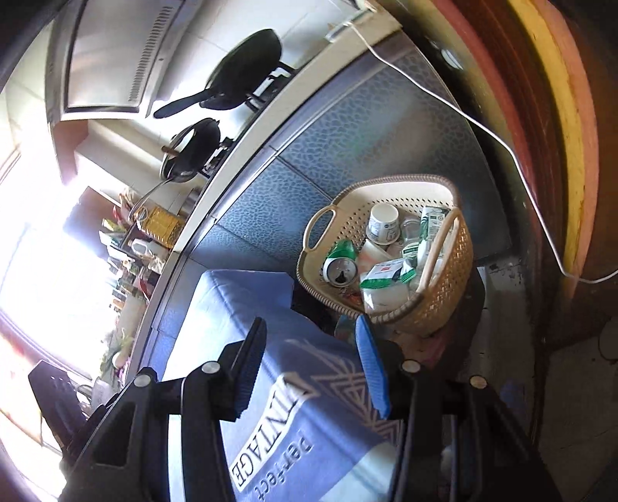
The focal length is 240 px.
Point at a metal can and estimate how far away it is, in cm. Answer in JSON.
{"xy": [340, 270], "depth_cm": 40.2}
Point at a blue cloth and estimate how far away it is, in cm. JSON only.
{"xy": [309, 436], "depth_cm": 14.3}
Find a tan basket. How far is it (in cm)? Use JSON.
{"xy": [423, 187], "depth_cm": 31.9}
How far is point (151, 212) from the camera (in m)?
1.06
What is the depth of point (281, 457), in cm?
15.0
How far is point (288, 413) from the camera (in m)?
0.17
